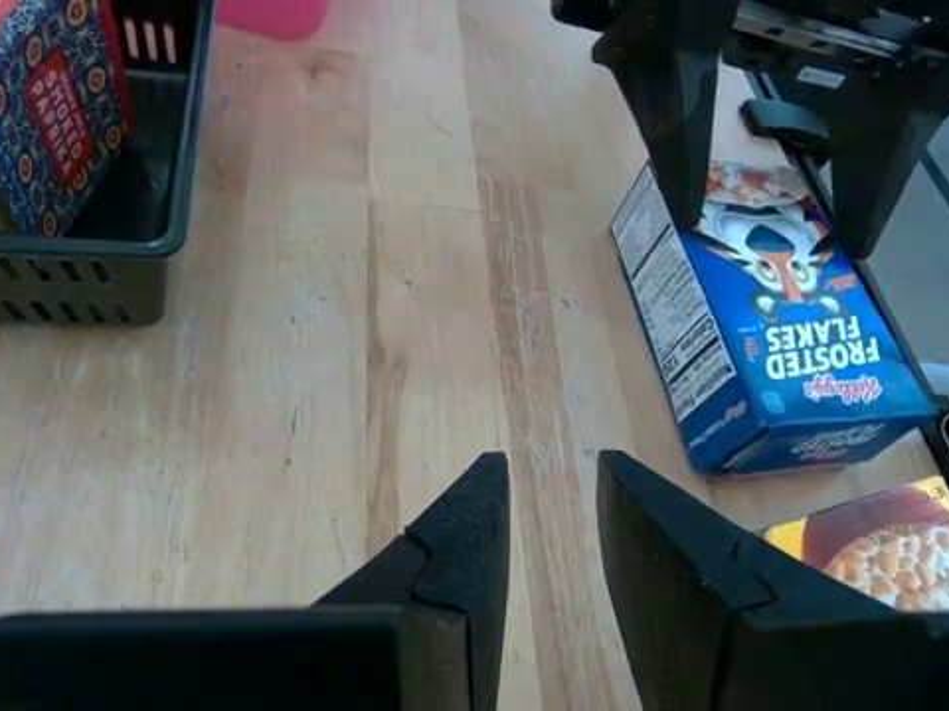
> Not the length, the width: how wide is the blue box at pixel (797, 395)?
7.8 cm wide.
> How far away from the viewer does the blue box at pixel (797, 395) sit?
20.5 cm from the camera.
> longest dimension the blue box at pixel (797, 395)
I'd put the blue box at pixel (797, 395) at 12.5 cm.
